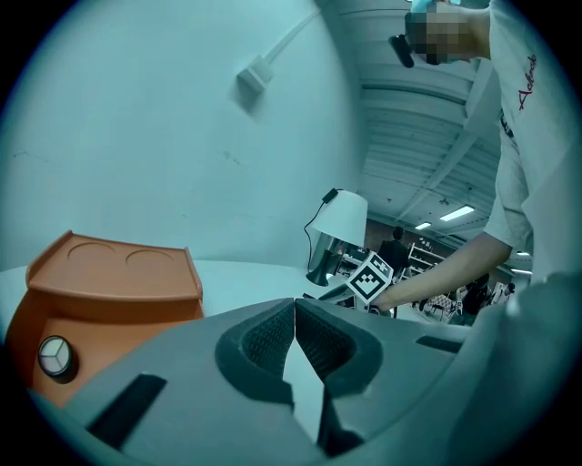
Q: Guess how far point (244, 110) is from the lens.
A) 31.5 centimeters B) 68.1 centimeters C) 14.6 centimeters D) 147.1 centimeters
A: A
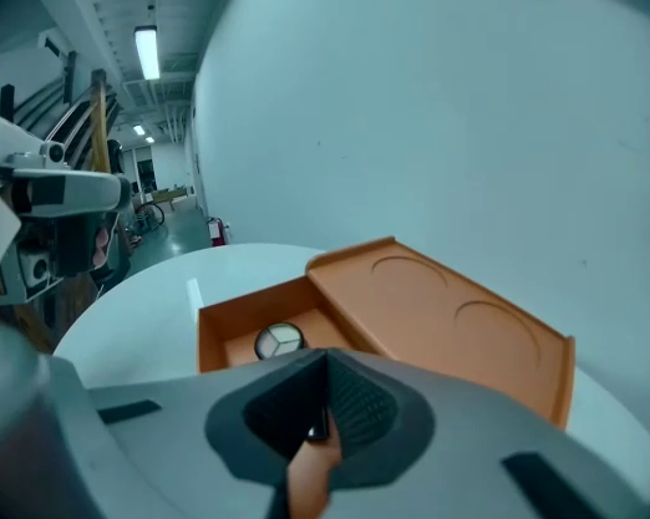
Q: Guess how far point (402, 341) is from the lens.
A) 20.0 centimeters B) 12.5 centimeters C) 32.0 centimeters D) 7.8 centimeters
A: B
